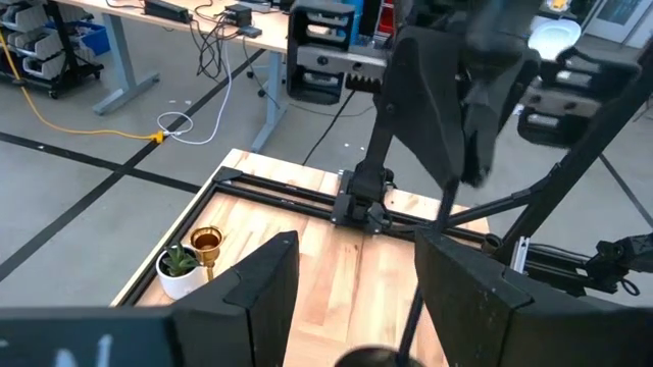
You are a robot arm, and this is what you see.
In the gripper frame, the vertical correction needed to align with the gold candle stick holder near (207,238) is 10.6 cm down.
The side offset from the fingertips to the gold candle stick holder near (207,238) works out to 13.3 cm to the left.
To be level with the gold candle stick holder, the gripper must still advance 19.7 cm.
